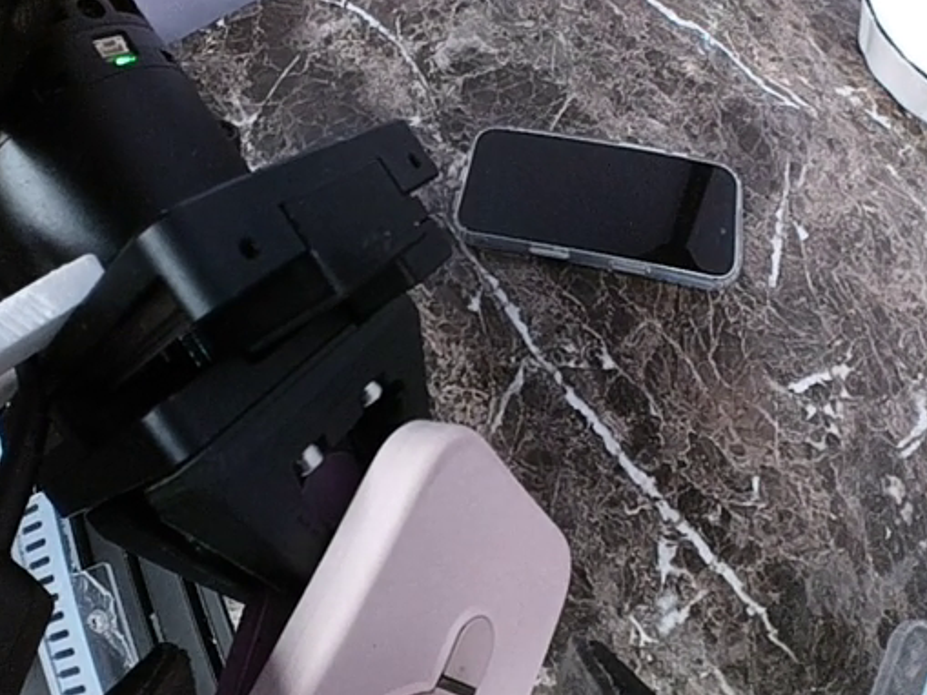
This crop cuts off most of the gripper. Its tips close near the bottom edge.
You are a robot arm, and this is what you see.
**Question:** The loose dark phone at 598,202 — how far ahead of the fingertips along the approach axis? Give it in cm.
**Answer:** 24.2cm.

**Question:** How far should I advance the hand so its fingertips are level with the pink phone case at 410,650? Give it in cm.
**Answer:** 0.8cm.

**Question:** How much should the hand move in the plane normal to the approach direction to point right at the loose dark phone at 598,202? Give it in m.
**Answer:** 0.112m to the right, 0.032m up.

